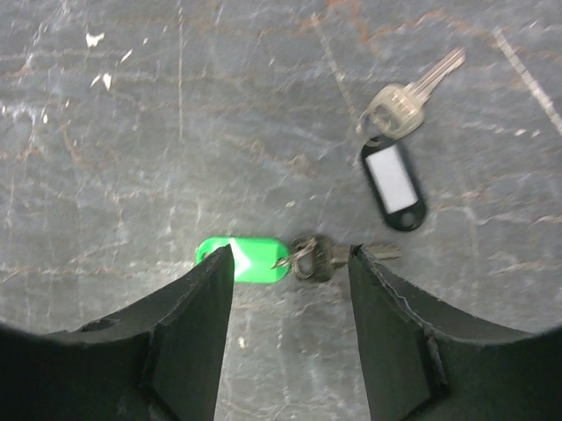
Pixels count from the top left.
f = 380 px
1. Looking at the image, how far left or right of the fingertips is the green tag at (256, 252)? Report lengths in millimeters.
17mm left
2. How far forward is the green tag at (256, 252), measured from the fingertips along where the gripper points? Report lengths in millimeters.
about 22mm
